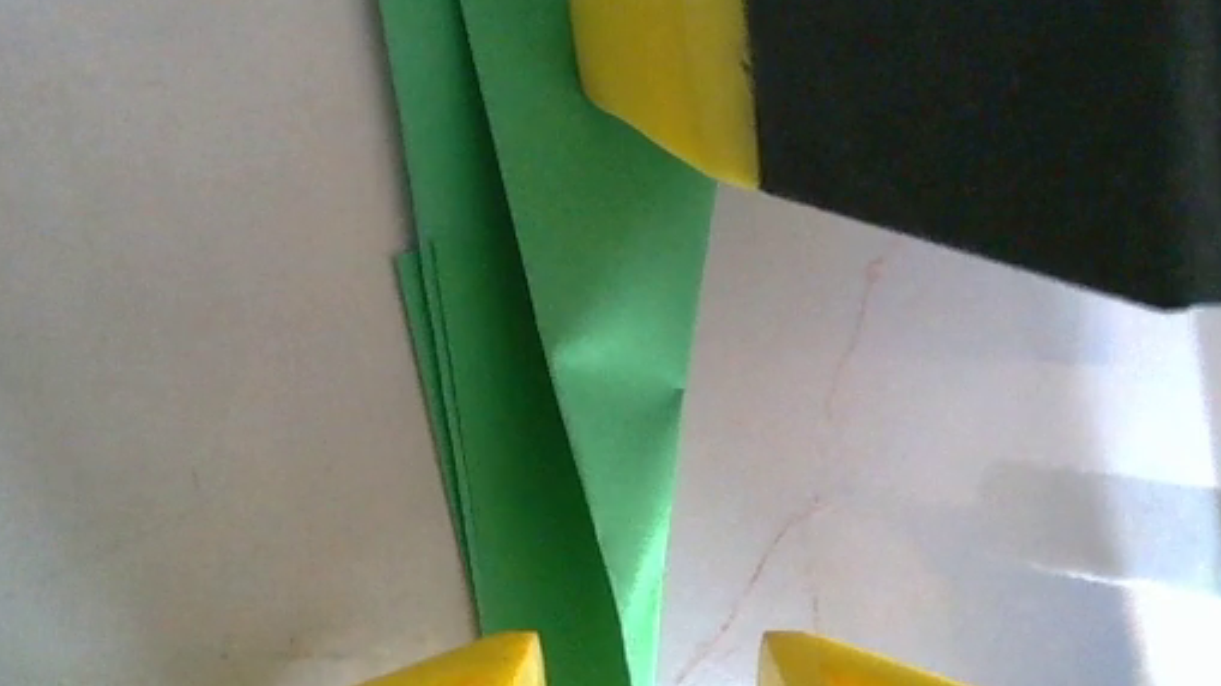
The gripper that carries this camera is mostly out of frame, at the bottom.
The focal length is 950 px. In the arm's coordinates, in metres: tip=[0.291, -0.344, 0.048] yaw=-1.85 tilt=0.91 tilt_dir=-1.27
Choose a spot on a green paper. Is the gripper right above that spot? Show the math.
Green paper: at (610, 212)
Where the gripper would land: (470, 620)
Offset right in the image ≈ 0.018 m
Offset up in the image ≈ 0.050 m
Image right, in the arm's axes = (cos(yaw), sin(yaw)) = (cos(-1.85), sin(-1.85)) = (-0.276, -0.961)
Image up, in the arm's axes = (-sin(yaw), cos(yaw)) = (0.961, -0.276)
Move = offset right × image right + offset up × image up = 0.018 × (-0.276, -0.961) + 0.050 × (0.961, -0.276) = (0.043, -0.031) m
Goal = tip + move = (0.291, -0.344) + (0.043, -0.031) = (0.334, -0.375) m
Length of the move = √(0.043² + (-0.031)²) = 0.053 m
Lined up (within 0.02 m)? 0.053 ≥ 0.02, so no
